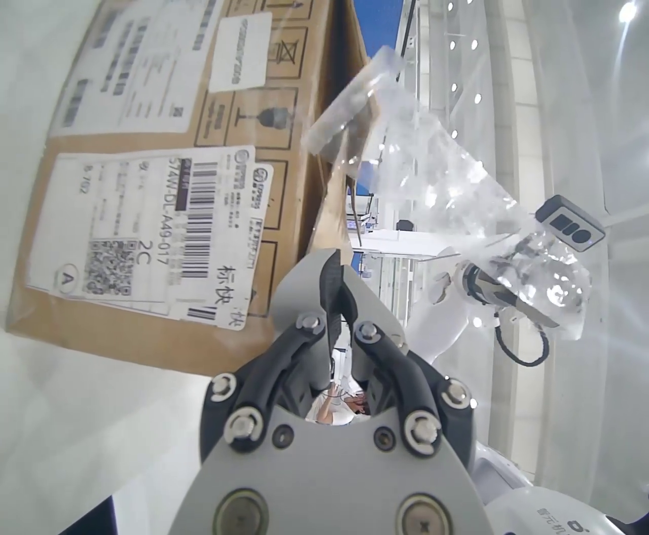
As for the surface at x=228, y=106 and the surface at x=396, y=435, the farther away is the surface at x=228, y=106.
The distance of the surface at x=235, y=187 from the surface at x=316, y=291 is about sixty-five millimetres.
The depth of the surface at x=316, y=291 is ninety-seven millimetres.
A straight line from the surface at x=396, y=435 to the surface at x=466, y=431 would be twenty-one millimetres long.
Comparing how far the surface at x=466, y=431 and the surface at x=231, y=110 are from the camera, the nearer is the surface at x=466, y=431.
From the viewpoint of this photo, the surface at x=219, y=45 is one hundred twenty millimetres away.
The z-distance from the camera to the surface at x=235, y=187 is one hundred fourteen millimetres.
